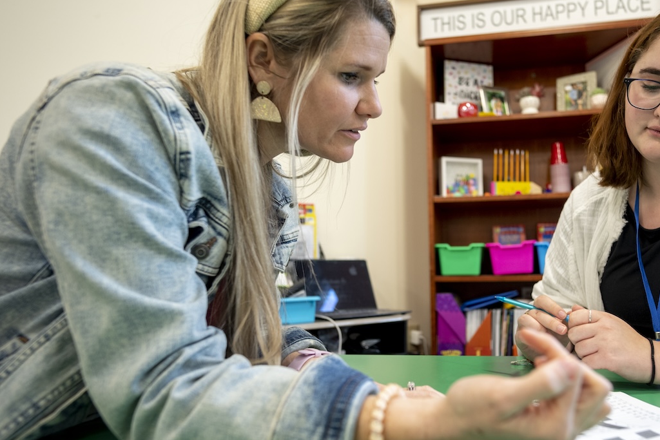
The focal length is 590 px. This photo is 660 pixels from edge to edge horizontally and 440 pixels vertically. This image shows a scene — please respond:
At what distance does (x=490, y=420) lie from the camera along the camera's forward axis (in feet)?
1.46

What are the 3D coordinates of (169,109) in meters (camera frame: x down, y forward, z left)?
(-0.12, 0.69, 0.17)

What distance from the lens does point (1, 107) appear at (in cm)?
201

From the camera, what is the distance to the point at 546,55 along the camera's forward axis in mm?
2744

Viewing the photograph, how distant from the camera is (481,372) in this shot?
1.02m

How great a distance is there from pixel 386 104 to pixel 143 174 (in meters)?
2.39

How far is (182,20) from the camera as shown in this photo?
93.6 inches

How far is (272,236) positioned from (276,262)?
0.06 metres

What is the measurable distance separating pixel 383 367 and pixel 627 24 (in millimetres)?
2037

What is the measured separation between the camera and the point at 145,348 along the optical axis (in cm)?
57

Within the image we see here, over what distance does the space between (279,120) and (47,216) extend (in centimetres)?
37

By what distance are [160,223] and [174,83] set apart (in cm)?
25

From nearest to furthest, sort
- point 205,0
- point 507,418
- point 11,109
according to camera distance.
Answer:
point 507,418
point 11,109
point 205,0

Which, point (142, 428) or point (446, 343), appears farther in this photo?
point (446, 343)

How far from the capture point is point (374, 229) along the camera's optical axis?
2.85 meters

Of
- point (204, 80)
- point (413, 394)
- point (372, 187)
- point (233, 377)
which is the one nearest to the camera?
point (233, 377)

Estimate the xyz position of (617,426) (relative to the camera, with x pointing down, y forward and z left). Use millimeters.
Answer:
(237, 627, -330)

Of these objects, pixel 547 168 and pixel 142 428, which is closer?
pixel 142 428

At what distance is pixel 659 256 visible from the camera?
1088mm

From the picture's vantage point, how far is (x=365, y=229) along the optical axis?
2.83 metres

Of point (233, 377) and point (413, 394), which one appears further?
point (413, 394)

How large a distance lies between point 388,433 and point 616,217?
0.88 m

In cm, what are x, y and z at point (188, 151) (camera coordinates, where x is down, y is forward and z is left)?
(-8, 69, 15)
